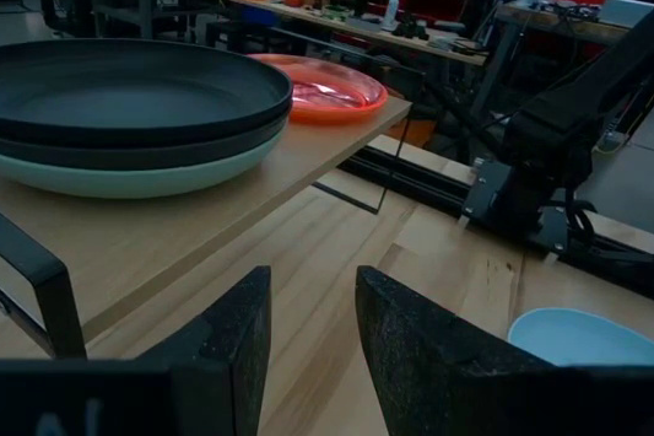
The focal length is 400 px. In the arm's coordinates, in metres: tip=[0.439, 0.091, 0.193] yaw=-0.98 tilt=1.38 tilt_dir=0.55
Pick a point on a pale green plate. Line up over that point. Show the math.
Pale green plate: at (98, 176)
Where the gripper would land: below the image
Offset right in the image ≈ -0.088 m
Offset up in the image ≈ 0.071 m
Image right, in the arm's axes = (cos(yaw), sin(yaw)) = (cos(-0.98), sin(-0.98)) = (0.557, -0.830)
Image up, in the arm's axes = (-sin(yaw), cos(yaw)) = (0.830, 0.557)
Move = offset right · image right + offset up · image up = -0.088 · (0.557, -0.830) + 0.071 · (0.830, 0.557) = (0.010, 0.113) m
Target = tip + move = (0.439, 0.091) + (0.010, 0.113) = (0.449, 0.204) m
Length of the move = √(0.010² + 0.113²) = 0.113 m
Lined up before the move (within 0.02 m)? 0.113 ≥ 0.02, so no
